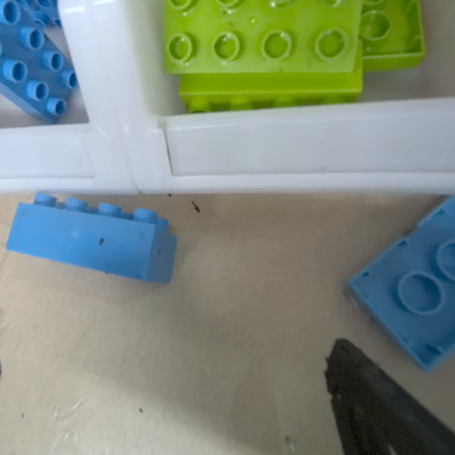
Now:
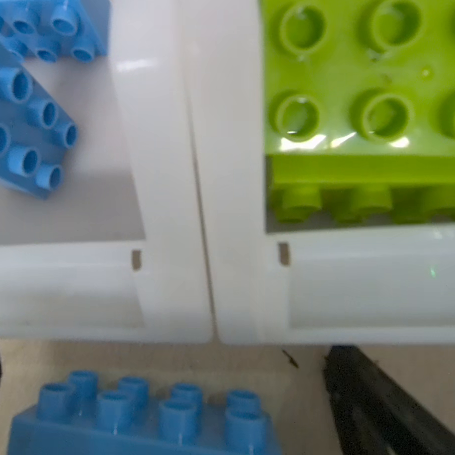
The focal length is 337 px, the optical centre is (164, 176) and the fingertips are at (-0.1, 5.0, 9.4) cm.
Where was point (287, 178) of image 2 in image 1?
[186, 91]
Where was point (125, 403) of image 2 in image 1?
[80, 201]
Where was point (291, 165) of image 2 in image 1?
[188, 83]
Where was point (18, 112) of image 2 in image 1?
[33, 56]
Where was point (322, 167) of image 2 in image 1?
[206, 84]
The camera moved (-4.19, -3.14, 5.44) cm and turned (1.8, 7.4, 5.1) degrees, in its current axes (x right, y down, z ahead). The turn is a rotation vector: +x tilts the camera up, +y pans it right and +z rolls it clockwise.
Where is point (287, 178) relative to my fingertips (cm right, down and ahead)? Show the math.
Match in image 1: (186, 91)
Lens distortion: small
Without the rotation = (186, 91) rotated by (-1.8, -7.4, -5.1) degrees = (135, 102)
Parallax in x = 135 - 287 = -152 px
Pixels from centre = 135 - 164 = -29 px
Depth = (focal length * move right - pixels from centre * move ahead) / parallax = (337 * (-4.19) - (-29) * 5.44) / (-152) = (-1412.03 - (-157.76)) / (-152) = -1254.27 / (-152) = 8.3 cm
Right of the camera = (x - centre x) * depth / focal length = (287 - 164) * 8.3 / 337 = 3.0 cm
Down from the camera = (y - centre y) * depth / focal length = (178 - 176) * 8.3 / 337 = 0.0 cm
Offset = (right, down, depth) - fingertips = (3.0, 0.0, 8.3) - (-0.1, 5.0, 9.4) = (3.1, -5.0, -1.1) cm
Between the fingers? no
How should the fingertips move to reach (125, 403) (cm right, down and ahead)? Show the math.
Match in image 1: (80, 201)
Lens distortion: small
Without the rotation = (80, 201) rotated by (-1.8, -7.4, -5.1) degrees = (35, 223)
Parallax in y = 223 - 403 = -180 px
Pixels from centre = 223 - 176 = 47 px
Depth = (focal length * move down - pixels from centre * move ahead) / parallax = (337 * (-3.14) - 47 * 5.44) / (-180) = (-1058.18 - 255.68) / (-180) = -1313.86 / (-180) = 7.3 cm
Right of the camera ≈ -0.9 cm
Down from the camera ≈ 4.6 cm
Offset = (right, down, depth) - fingertips = (-0.9, 4.6, 7.3) - (-0.1, 5.0, 9.4) = (-0.8, -0.4, -2.1) cm
Between the fingers? maybe
